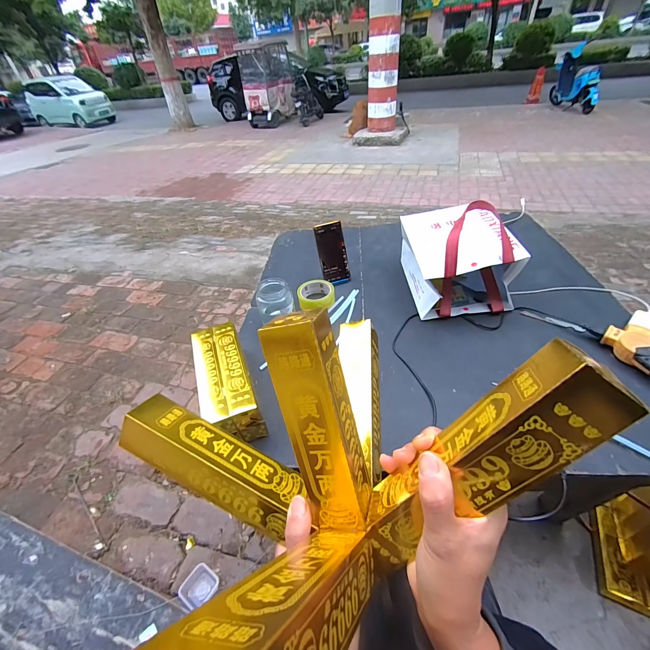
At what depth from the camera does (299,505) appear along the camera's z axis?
0.27 metres

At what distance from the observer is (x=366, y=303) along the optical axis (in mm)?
777

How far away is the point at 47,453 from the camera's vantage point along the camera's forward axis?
1105mm

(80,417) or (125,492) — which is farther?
(80,417)

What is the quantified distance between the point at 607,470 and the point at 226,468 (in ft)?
1.68

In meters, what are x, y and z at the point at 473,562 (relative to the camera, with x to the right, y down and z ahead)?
(0.100, 0.160, 0.210)

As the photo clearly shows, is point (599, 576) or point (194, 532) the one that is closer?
point (599, 576)

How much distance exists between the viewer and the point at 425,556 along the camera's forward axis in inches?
8.41

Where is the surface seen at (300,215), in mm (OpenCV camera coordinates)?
(-217, -987, 2810)

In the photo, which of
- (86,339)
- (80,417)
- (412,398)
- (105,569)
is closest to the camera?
(412,398)

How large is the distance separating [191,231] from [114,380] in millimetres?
1603

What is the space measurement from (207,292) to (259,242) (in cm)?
69.6

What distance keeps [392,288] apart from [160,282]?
1518 mm

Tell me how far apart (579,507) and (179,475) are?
0.97m

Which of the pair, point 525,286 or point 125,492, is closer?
point 525,286

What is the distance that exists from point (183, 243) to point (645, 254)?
2978mm

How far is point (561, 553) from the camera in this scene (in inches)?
29.32

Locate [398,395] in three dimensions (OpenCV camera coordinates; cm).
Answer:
(13.3, 12.9, 56.9)

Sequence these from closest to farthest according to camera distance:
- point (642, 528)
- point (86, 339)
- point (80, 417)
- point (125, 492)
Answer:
point (642, 528) → point (125, 492) → point (80, 417) → point (86, 339)

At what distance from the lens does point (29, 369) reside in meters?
1.40

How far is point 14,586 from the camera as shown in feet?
2.68

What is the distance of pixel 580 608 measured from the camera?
66.9 centimetres

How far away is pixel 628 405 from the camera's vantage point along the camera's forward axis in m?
0.17
